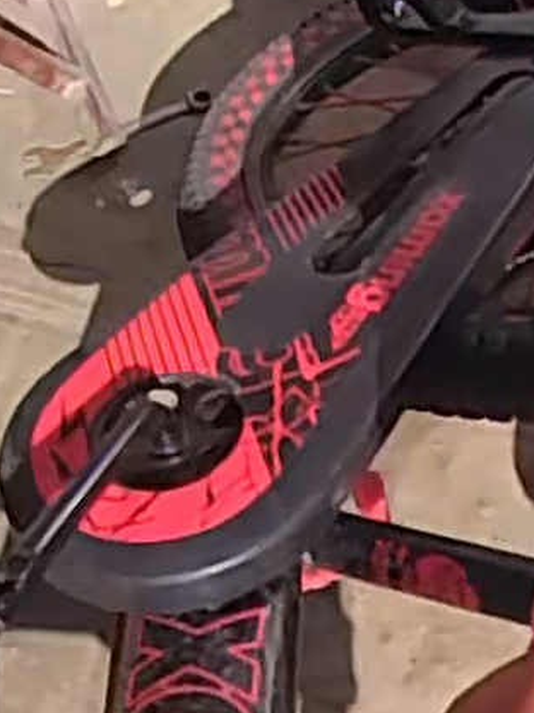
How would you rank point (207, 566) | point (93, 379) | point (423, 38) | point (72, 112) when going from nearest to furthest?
point (207, 566), point (93, 379), point (423, 38), point (72, 112)

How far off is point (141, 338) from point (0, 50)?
1.966ft

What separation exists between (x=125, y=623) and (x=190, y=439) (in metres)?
0.090

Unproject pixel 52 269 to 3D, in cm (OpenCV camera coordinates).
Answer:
(-18.5, -7.4, 109.1)

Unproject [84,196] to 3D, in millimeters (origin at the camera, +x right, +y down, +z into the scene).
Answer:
(-163, -143, 1132)

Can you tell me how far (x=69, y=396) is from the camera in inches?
23.99

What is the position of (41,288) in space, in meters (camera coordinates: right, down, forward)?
(-0.192, -0.058, 1.079)

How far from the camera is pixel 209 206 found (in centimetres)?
78.8

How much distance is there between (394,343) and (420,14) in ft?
1.012

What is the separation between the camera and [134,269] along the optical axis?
3.641ft

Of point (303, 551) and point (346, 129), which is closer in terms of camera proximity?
point (303, 551)

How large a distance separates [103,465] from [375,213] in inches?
8.96

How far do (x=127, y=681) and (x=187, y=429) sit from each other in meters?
0.121

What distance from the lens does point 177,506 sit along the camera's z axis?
1.824ft

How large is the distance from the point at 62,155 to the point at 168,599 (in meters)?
0.718

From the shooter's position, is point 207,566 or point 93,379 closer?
point 207,566

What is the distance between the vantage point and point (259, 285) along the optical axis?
2.178 feet

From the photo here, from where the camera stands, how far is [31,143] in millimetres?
1187

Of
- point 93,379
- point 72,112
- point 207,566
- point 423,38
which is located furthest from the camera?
point 72,112

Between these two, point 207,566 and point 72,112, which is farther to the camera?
point 72,112

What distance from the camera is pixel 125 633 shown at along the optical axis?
55.2 centimetres

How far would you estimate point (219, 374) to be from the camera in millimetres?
605

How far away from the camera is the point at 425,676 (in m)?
0.890
